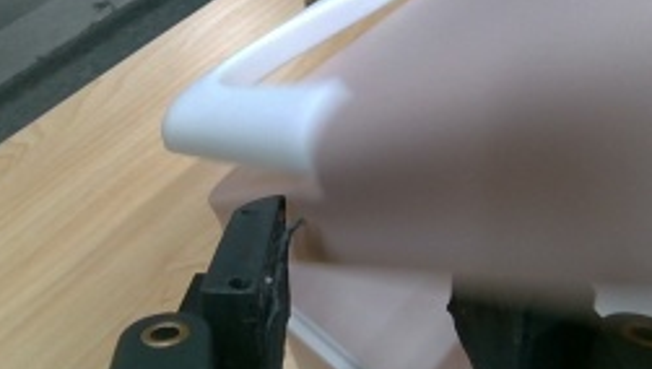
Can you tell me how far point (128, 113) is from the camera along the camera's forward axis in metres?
0.40

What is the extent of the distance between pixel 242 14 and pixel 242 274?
415 millimetres

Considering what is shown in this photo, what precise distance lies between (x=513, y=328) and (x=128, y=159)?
1.101ft

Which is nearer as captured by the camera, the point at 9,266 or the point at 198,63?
the point at 9,266

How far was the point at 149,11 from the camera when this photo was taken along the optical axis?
146.9cm

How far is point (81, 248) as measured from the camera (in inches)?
13.11

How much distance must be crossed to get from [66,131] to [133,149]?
5.6 centimetres

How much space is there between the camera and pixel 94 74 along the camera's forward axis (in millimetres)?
1337

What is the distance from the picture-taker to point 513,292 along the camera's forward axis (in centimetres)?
8.1

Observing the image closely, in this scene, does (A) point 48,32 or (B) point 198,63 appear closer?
(B) point 198,63

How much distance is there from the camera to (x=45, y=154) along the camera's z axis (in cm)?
38.1

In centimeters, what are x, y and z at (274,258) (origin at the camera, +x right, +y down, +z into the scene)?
(-0.8, 1.2, 8.9)

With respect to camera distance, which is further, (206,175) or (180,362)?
(206,175)

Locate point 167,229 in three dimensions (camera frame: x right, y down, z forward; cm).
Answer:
(-9.5, 2.8, 33.7)

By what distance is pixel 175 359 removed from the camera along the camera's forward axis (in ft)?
0.21

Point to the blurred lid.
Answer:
(606, 94)

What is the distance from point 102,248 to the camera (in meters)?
0.33
